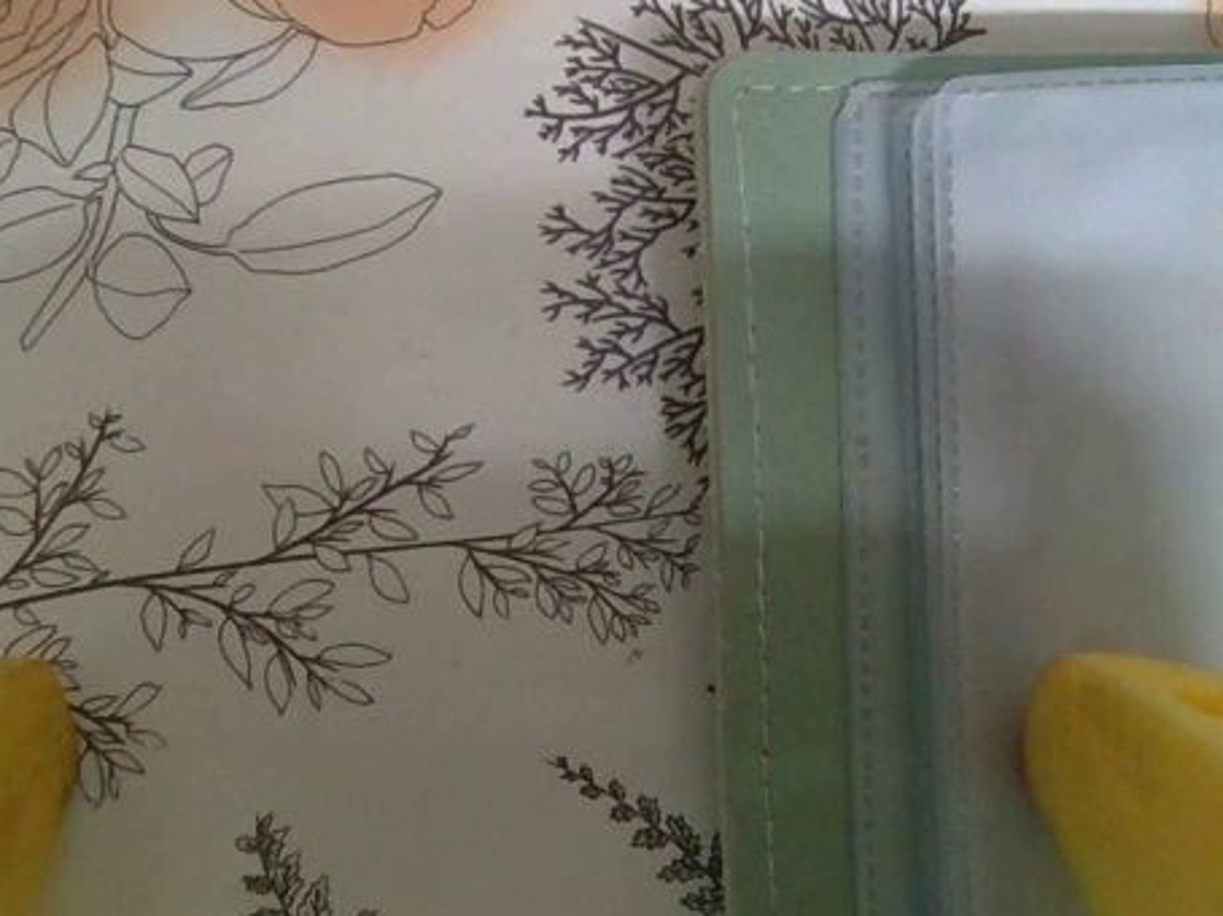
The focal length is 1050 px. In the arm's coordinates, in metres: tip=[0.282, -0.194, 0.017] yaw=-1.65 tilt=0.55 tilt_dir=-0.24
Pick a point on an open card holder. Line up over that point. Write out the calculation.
Open card holder: at (774, 478)
Spot straight below the gripper: (581, 684)
Offset right in the image ≈ 0.017 m
Offset up in the image ≈ 0.019 m
Image right, in the arm's axes = (cos(yaw), sin(yaw)) = (cos(-1.65), sin(-1.65)) = (-0.079, -0.997)
Image up, in the arm's axes = (-sin(yaw), cos(yaw)) = (0.997, -0.079)
Move = offset right × image right + offset up × image up = 0.017 × (-0.079, -0.997) + 0.019 × (0.997, -0.079) = (0.018, -0.018) m
New position = tip + move = (0.282, -0.194) + (0.018, -0.018) = (0.300, -0.212) m
Length of the move = √(0.018² + (-0.018)²) = 0.025 m
Lined up already (within 0.02 m)? 0.025 ≥ 0.02, so no
